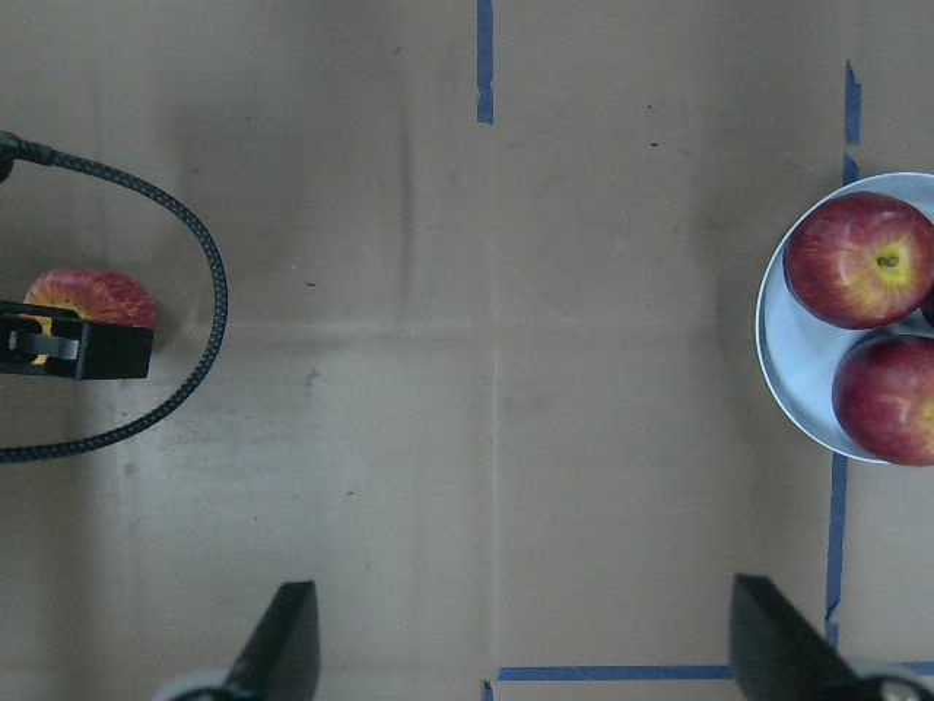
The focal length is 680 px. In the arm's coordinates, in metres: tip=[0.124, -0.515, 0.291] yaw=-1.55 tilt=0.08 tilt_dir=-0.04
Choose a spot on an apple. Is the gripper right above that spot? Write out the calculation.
Apple: at (861, 254)
Spot straight below the gripper: (491, 430)
Offset right in the image ≈ 0.201 m
Offset up in the image ≈ 0.101 m
Image right, in the arm's axes = (cos(yaw), sin(yaw)) = (cos(-1.55), sin(-1.55)) = (0.021, -1.000)
Image up, in the arm's axes = (-sin(yaw), cos(yaw)) = (1.000, 0.021)
Move = offset right · image right + offset up · image up = 0.201 · (0.021, -1.000) + 0.101 · (1.000, 0.021) = (0.105, -0.199) m
Goal = tip + move = (0.124, -0.515) + (0.105, -0.199) = (0.229, -0.714) m
Length of the move = √(0.105² + (-0.199)²) = 0.225 m
Lined up (within 0.02 m)? 0.225 ≥ 0.02, so no
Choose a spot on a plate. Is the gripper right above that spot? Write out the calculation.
Plate: at (803, 349)
Spot straight below the gripper: (491, 430)
Offset right in the image ≈ 0.200 m
Offset up in the image ≈ 0.049 m
Image right, in the arm's axes = (cos(yaw), sin(yaw)) = (cos(-1.55), sin(-1.55)) = (0.021, -1.000)
Image up, in the arm's axes = (-sin(yaw), cos(yaw)) = (1.000, 0.021)
Move = offset right · image right + offset up · image up = 0.200 · (0.021, -1.000) + 0.049 · (1.000, 0.021) = (0.053, -0.199) m
Goal = tip + move = (0.124, -0.515) + (0.053, -0.199) = (0.177, -0.714) m
Length of the move = √(0.053² + (-0.199)²) = 0.206 m
Lined up (within 0.02 m)? 0.206 ≥ 0.02, so no
